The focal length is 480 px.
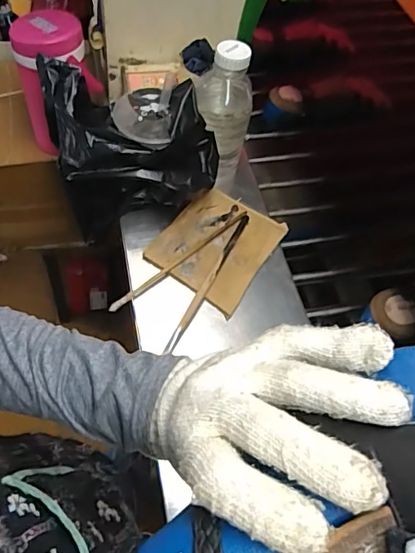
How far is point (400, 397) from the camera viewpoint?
214 mm

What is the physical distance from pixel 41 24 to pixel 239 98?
1.158ft

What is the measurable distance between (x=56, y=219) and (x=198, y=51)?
52.6 cm

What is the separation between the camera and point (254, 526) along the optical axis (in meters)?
0.195

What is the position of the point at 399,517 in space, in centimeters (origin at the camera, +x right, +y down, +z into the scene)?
(6.9, 8.8, 19.5)

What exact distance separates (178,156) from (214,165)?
6.3 cm

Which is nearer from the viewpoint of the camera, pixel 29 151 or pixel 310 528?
pixel 310 528

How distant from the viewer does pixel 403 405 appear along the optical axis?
21.4cm

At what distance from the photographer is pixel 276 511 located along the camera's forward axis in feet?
0.637

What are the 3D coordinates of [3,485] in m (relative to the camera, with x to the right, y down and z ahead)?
(-0.163, 0.164, 0.375)

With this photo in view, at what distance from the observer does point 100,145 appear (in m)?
0.652

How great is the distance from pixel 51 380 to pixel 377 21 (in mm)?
1277

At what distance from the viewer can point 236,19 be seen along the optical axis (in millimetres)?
793

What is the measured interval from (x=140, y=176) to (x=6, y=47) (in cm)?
65.6

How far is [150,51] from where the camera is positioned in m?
0.813

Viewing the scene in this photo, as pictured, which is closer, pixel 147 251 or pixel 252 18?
pixel 147 251

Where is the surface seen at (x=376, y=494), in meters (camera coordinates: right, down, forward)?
(0.060, 0.079, 0.192)

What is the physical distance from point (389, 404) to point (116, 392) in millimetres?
166

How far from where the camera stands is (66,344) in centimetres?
35.6

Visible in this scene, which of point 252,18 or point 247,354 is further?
point 252,18

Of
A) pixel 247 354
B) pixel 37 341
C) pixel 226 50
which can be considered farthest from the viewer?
pixel 226 50

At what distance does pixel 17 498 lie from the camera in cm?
37.1

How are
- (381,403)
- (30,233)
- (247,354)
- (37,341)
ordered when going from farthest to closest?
(30,233)
(37,341)
(247,354)
(381,403)
